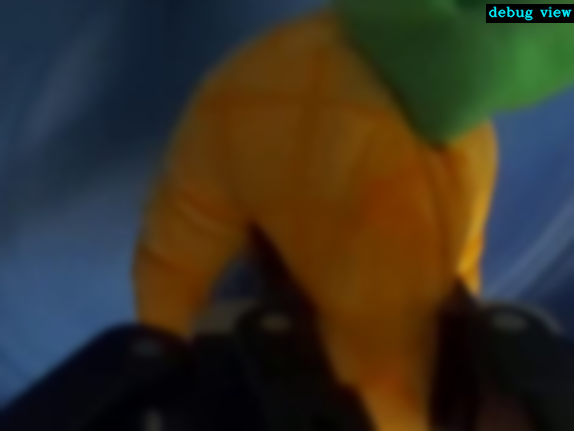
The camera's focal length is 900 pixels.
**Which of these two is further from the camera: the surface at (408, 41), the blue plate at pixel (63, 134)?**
the blue plate at pixel (63, 134)

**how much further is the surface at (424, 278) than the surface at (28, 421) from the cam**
0.042 m

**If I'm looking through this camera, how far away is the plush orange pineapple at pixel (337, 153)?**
0.148 m

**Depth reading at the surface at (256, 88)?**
0.155 m

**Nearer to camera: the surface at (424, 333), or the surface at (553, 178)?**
the surface at (424, 333)

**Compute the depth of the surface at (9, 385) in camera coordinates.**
0.270 m

